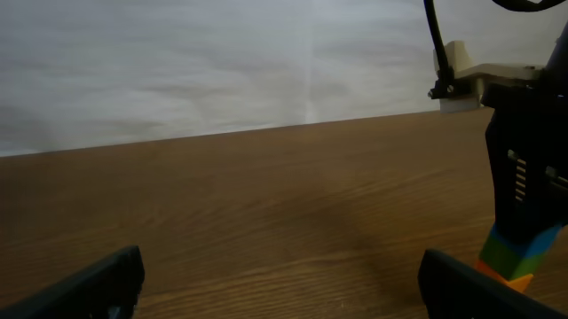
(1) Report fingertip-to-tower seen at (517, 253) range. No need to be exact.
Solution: 209 mm.
